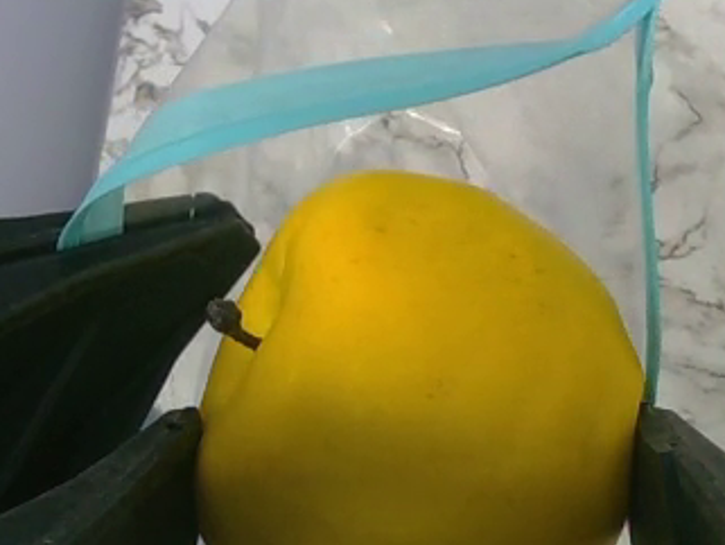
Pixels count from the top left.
Query: The point at column 231, row 270 is it farther from camera than the point at column 719, row 35?
Result: no
Query: The point at column 195, row 509 is it farther from camera than the point at column 109, row 272?
Result: no
Query: The point at column 563, row 528 is it farther from camera than the point at column 32, row 245?
Result: no
Query: I'd like the distance from the camera to the point at column 229, row 240.
Result: about 175 mm
